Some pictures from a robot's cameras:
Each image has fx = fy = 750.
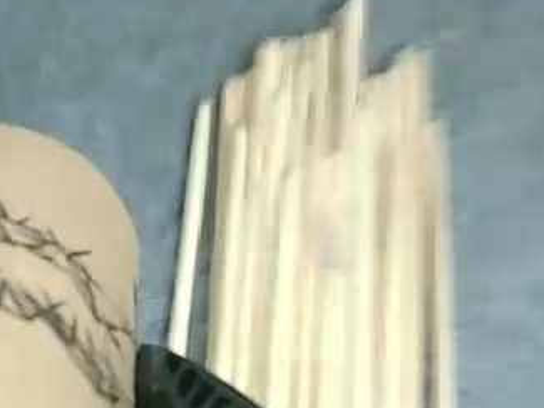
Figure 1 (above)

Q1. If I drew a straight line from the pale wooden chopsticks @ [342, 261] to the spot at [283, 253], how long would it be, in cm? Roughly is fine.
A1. 2 cm

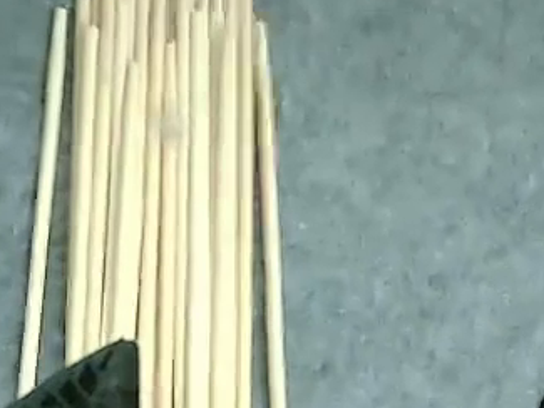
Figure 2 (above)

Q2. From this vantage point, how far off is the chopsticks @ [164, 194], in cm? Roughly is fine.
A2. 28 cm

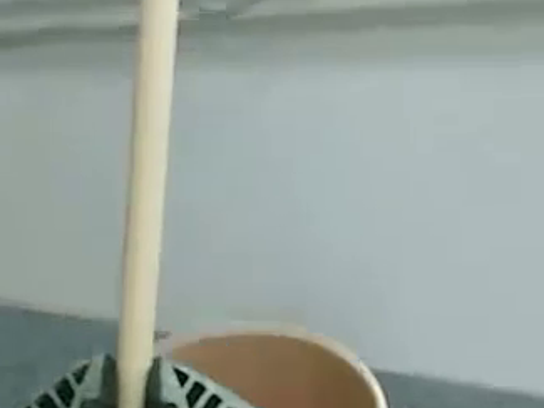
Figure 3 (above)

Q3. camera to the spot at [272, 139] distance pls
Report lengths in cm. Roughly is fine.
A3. 46 cm

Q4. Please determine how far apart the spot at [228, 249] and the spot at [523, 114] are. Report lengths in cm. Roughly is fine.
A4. 21 cm

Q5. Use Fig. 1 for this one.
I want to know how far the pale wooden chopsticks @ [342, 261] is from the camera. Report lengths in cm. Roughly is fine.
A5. 25 cm

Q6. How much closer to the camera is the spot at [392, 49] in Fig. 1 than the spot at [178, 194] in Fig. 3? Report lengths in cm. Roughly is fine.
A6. 24 cm

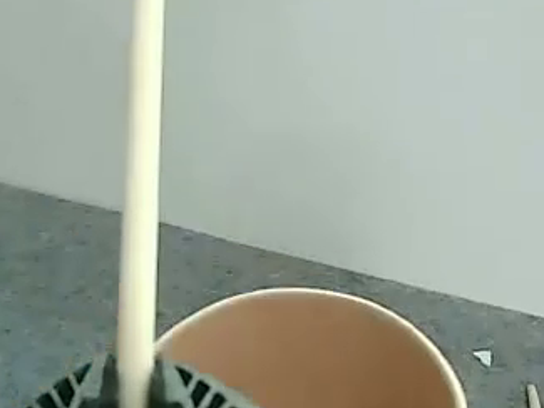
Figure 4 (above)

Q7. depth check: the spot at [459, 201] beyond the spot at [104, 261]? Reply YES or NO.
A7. NO

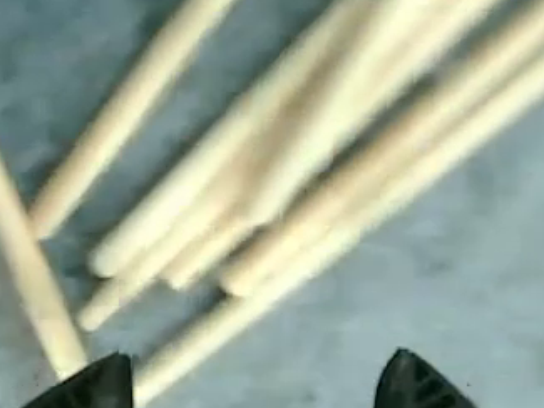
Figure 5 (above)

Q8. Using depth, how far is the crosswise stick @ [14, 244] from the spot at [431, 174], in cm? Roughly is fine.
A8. 7 cm

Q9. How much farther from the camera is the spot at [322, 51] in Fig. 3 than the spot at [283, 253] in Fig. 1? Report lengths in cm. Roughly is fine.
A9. 18 cm

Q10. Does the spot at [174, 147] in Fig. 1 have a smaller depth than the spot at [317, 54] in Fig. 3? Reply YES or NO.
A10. YES

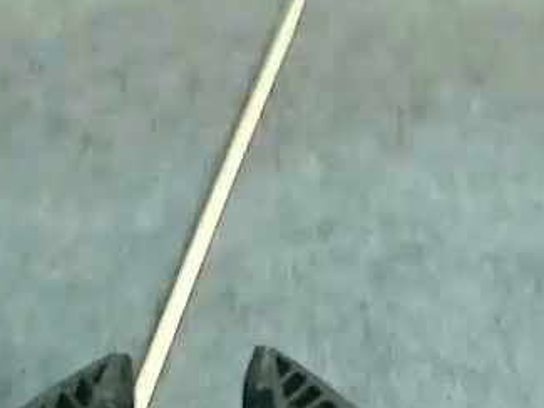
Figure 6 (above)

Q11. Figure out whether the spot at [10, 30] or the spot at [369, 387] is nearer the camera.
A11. the spot at [369, 387]

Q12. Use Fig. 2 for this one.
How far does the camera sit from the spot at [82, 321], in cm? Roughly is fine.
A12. 25 cm

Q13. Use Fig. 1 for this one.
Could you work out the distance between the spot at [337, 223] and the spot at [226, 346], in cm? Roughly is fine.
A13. 5 cm

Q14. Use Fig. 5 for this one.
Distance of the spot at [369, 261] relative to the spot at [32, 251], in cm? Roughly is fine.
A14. 6 cm

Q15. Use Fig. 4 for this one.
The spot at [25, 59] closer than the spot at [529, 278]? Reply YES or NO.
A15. NO

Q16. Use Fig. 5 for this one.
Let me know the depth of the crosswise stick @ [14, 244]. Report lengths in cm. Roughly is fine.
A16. 12 cm

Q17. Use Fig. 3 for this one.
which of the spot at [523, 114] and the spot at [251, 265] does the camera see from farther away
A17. the spot at [251, 265]

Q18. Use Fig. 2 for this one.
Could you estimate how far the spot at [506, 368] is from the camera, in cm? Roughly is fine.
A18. 30 cm

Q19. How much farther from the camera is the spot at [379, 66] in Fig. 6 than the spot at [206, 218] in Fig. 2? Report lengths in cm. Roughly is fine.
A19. 5 cm

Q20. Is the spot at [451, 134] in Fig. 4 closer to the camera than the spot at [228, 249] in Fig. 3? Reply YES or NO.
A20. YES

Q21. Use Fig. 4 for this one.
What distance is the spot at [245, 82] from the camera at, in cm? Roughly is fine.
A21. 47 cm

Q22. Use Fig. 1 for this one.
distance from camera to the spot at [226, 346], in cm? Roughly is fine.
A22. 23 cm

